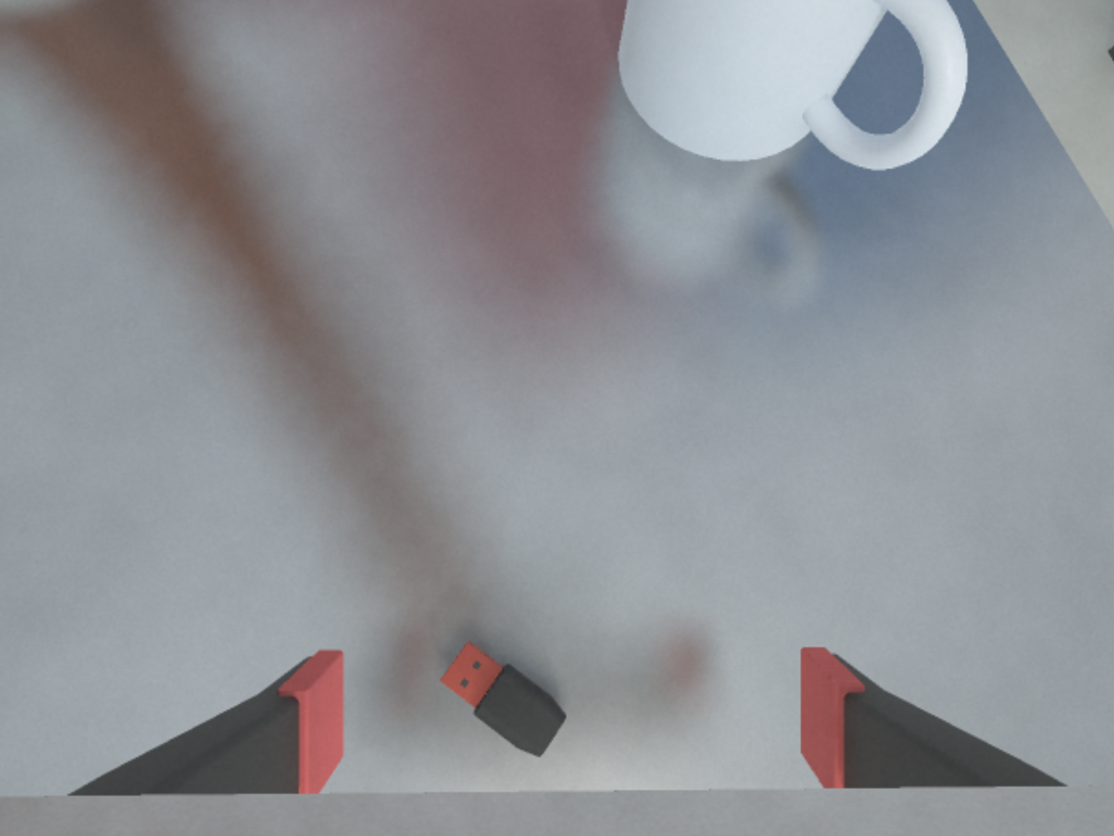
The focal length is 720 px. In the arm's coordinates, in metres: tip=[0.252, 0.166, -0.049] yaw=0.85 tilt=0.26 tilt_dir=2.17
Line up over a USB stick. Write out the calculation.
USB stick: pixel (504, 699)
Where the gripper would land: (561, 675)
Gap right in the picture ≈ -0.015 m
Gap up in the picture ≈ -0.004 m
Picture right, in the arm's axes = (cos(yaw), sin(yaw)) = (cos(0.85), sin(0.85)) = (0.660, 0.751)
Picture up, in the arm's axes = (-sin(yaw), cos(yaw)) = (-0.751, 0.660)
Move = gap right × picture right + gap up × picture up = -0.015 × (0.660, 0.751) + (-0.004) × (-0.751, 0.660) = (-0.007, -0.014) m
Target = tip + move = (0.252, 0.166) + (-0.007, -0.014) = (0.245, 0.152) m
Distance to move = √((-0.007)² + (-0.014)²) = 0.016 m
Already lined up (within 0.02 m)? 0.016 < 0.02, so yes
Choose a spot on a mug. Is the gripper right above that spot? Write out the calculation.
Mug: pixel (781, 52)
Where the gripper would land: (561, 675)
Gap right in the picture ≈ 0.057 m
Gap up in the picture ≈ 0.164 m
Picture right, in the arm's axes = (cos(yaw), sin(yaw)) = (cos(0.85), sin(0.85)) = (0.660, 0.751)
Picture up, in the arm's axes = (-sin(yaw), cos(yaw)) = (-0.751, 0.660)
Move = gap right × picture right + gap up × picture up = 0.057 × (0.660, 0.751) + 0.164 × (-0.751, 0.660) = (-0.086, 0.151) m
Target = tip + move = (0.252, 0.166) + (-0.086, 0.151) = (0.166, 0.317) m
Distance to move = √((-0.086)² + 0.151²) = 0.174 m
Lined up (within 0.02 m)? 0.174 ≥ 0.02, so no
